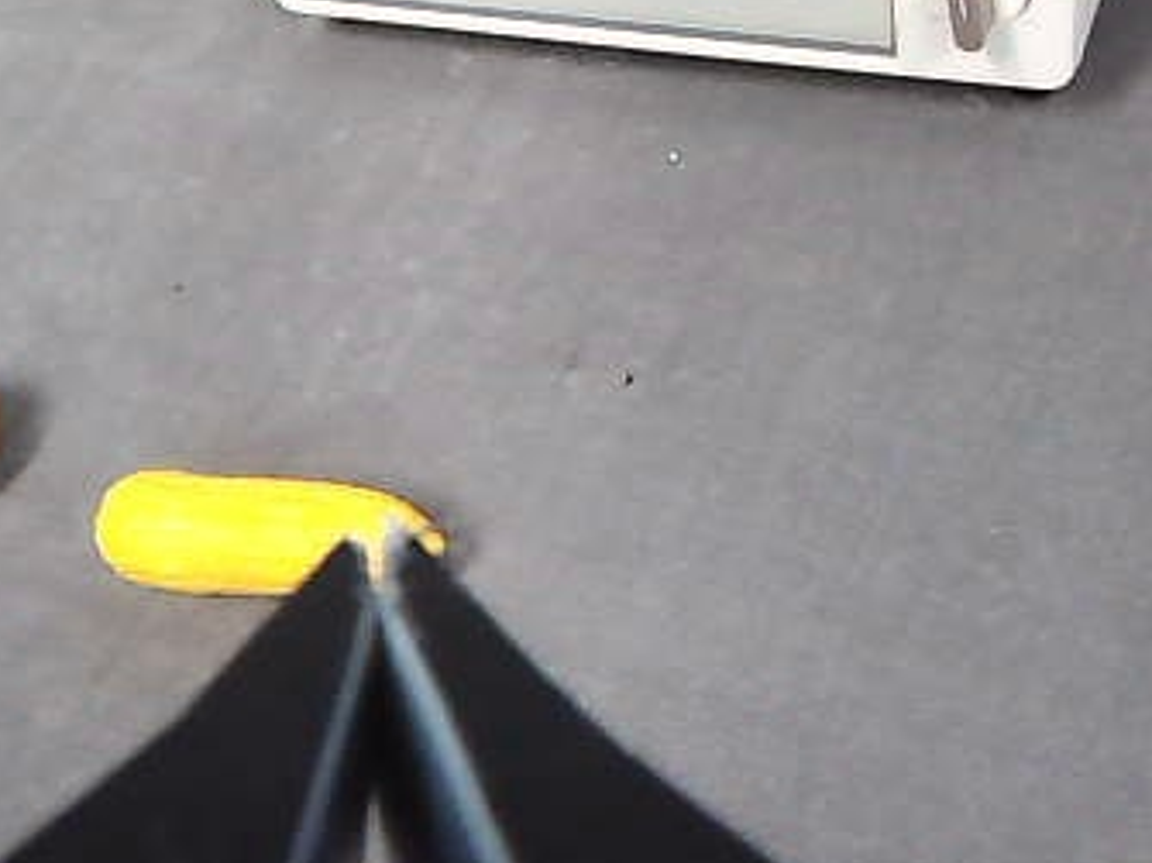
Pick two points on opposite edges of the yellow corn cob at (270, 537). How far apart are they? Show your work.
Real size ≈ 4.0 cm
Edges: (267, 593), (274, 479)
Size in the image = sqrt((274 - 267)^2 + (593 - 479)^2) = 114 px
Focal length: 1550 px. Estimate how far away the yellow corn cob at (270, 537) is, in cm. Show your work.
Distance from the camera = focal length * real size / size in the image = 1550 * 4.0 / 114 = 54.4 cm
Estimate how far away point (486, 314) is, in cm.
62.6
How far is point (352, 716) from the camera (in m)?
0.10
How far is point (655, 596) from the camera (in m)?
0.53
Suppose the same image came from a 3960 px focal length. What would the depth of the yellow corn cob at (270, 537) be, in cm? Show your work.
Distance from the camera = focal length * real size / size in the image = 3960 * 4.0 / 114 = 138.9 cm
